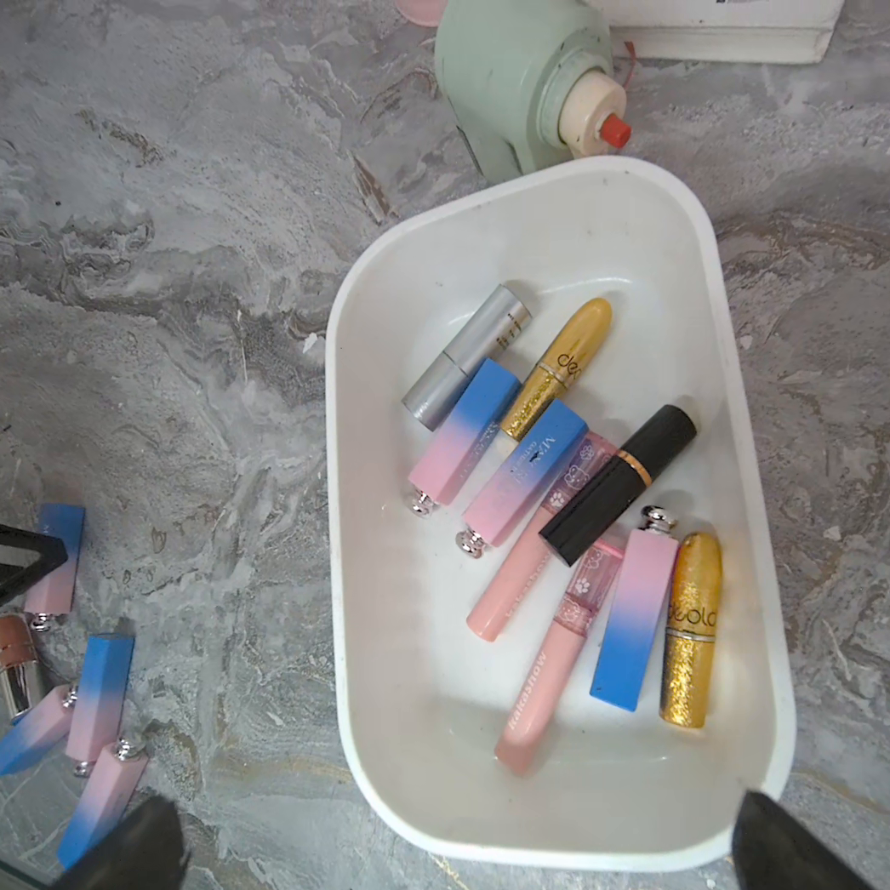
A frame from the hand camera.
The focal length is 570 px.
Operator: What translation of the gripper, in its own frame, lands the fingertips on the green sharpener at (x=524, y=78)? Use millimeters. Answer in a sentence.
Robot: Measured from the fingertips in the gripper frame, the green sharpener at (x=524, y=78) lies 22mm to the right, 128mm up and 212mm forward.
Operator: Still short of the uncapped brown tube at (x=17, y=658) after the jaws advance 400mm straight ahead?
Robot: no
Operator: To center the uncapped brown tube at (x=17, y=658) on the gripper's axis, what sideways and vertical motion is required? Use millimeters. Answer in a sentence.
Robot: Aligning the claw with the uncapped brown tube at (x=17, y=658) in the end effector's frame takes 303mm to the left and 170mm down.
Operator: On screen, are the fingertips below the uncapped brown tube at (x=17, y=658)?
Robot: Yes.
